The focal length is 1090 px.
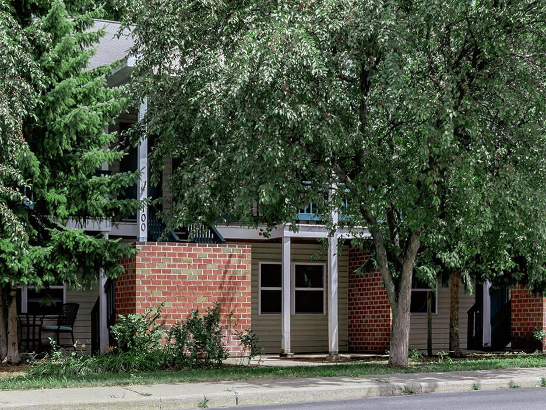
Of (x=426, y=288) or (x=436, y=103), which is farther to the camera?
(x=426, y=288)

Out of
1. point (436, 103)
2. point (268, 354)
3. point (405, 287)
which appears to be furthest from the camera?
point (268, 354)

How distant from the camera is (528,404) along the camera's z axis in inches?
576

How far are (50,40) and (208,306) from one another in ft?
22.5

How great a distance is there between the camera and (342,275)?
2863 cm

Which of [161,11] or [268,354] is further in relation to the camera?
[268,354]

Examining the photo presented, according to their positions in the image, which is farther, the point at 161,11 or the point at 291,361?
the point at 291,361

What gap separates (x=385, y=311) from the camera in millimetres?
27673

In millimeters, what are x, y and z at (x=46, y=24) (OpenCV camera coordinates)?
(-3990, -3161, 19576)

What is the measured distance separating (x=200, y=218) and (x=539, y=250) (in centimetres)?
762

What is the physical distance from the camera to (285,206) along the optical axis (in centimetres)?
1959

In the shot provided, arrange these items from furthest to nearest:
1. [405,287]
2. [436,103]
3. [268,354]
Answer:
[268,354] → [405,287] → [436,103]

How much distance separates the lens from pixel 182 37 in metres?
19.2

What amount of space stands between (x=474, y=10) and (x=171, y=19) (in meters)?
5.14

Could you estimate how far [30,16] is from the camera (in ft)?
67.1

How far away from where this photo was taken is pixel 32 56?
1922 centimetres

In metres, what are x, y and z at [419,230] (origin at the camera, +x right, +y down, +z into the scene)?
(2.71, 0.47, 20.21)

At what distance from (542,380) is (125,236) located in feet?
32.4

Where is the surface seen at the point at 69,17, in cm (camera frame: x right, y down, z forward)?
(-370, -339, 2014)

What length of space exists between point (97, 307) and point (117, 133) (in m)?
4.89

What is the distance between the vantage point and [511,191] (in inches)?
728

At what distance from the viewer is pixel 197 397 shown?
48.6 ft

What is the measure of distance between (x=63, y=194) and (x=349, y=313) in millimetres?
10685
